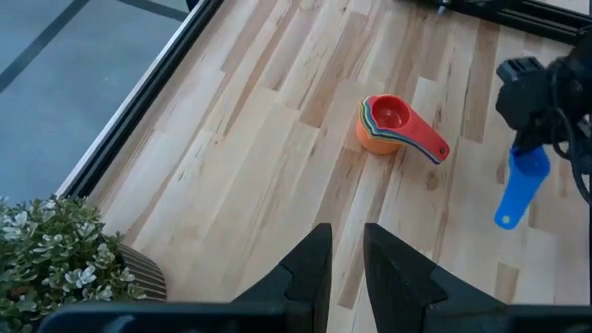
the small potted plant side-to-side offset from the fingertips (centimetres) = left: 20.7
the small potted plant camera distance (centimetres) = 24.7
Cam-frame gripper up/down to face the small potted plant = down
